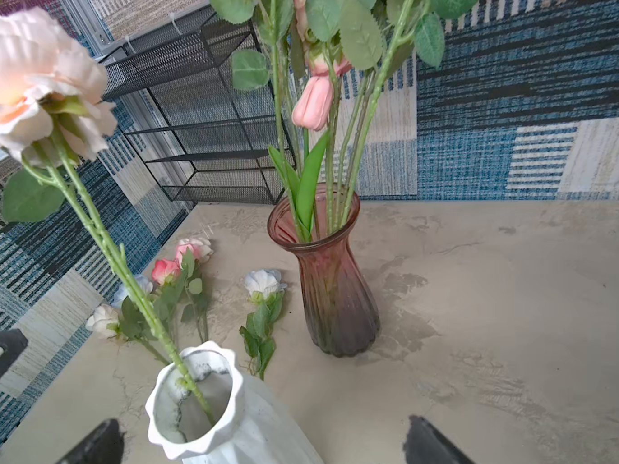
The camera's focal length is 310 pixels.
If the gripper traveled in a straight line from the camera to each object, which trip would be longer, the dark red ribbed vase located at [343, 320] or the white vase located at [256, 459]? The dark red ribbed vase
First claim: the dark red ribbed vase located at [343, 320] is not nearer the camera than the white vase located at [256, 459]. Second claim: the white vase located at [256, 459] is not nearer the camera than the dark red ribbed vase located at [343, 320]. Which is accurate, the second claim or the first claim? The first claim
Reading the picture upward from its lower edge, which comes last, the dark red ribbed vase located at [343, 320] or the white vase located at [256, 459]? The dark red ribbed vase
